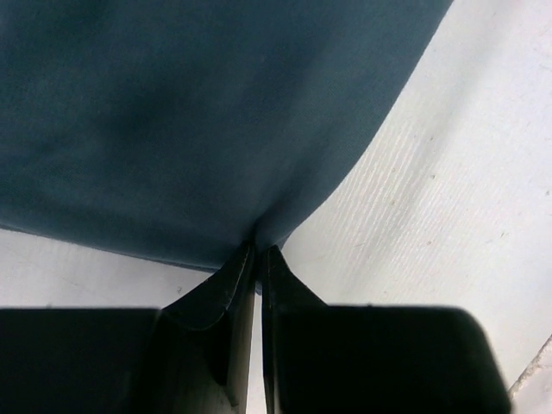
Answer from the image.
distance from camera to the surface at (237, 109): 4.8 in
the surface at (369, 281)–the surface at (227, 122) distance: 4.6 in
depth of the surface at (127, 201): 4.9 in
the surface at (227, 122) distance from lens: 4.9 in
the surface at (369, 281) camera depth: 7.3 in
